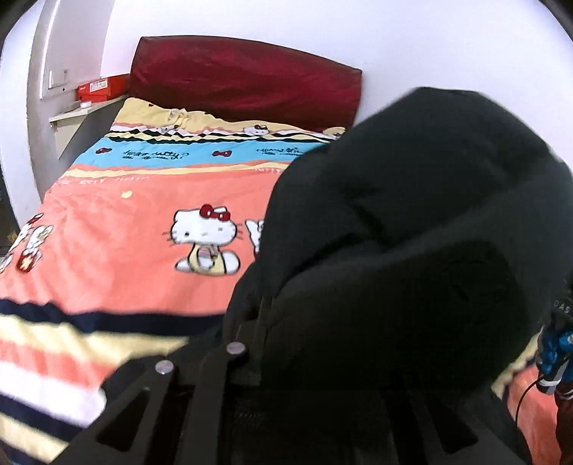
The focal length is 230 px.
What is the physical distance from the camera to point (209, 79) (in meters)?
1.021

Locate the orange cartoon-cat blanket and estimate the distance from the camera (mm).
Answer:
(131, 245), 350 mm

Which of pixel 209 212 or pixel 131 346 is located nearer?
pixel 131 346

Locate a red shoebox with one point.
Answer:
(101,88)

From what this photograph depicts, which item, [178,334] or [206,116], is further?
[206,116]

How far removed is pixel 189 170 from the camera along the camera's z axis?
661mm

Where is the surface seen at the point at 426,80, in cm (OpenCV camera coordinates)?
(73.2, -81.0, 86.1)

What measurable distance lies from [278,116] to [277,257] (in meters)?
1.357

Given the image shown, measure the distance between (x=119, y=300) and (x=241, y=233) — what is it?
27.9 centimetres

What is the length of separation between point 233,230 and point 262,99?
1.042 m

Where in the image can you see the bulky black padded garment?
[423, 252]

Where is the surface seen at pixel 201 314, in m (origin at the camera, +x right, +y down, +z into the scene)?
(-0.117, 0.112, 0.293)

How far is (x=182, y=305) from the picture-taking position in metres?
0.290

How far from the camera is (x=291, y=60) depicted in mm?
1103

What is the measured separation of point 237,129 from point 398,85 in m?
0.973

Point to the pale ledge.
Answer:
(86, 110)

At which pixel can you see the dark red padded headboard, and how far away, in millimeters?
(245, 82), 1096 millimeters

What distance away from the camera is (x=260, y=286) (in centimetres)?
11.5

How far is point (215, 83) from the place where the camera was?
3.425 feet

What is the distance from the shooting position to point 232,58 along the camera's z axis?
998mm

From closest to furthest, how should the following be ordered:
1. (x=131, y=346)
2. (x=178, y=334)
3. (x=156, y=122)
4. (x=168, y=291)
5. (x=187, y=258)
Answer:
(x=131, y=346) → (x=178, y=334) → (x=168, y=291) → (x=187, y=258) → (x=156, y=122)

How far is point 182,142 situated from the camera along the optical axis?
32.99 inches
